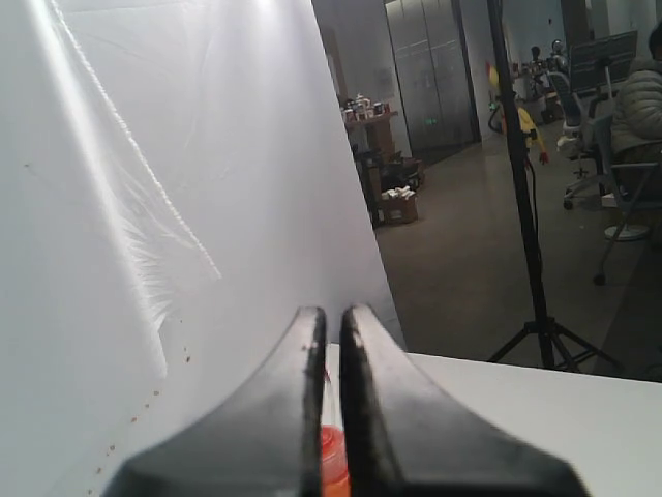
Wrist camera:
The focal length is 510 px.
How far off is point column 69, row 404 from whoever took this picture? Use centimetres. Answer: 61.4
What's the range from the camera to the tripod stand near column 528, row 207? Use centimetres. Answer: 150.8
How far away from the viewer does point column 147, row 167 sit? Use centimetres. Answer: 73.3
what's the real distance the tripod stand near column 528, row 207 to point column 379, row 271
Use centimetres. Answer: 62.1
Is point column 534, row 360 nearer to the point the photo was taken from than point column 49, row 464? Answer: no
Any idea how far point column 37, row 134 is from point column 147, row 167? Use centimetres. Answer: 15.2
